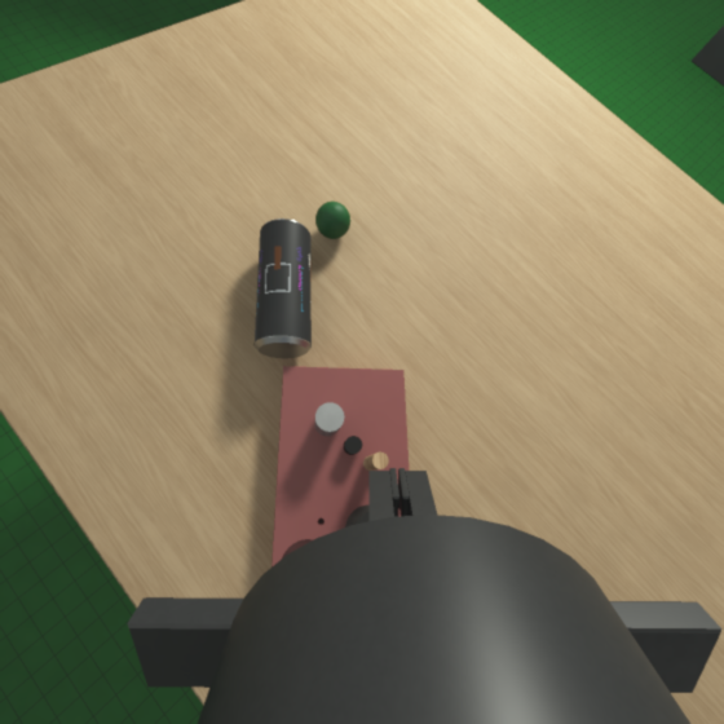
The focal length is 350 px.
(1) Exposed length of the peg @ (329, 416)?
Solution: 3 cm
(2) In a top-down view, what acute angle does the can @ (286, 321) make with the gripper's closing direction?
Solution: 87°
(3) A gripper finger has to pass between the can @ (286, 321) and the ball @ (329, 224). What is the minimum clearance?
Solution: 2 cm
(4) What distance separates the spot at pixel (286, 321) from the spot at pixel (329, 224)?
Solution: 13 cm
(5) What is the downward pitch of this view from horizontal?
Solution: 70°
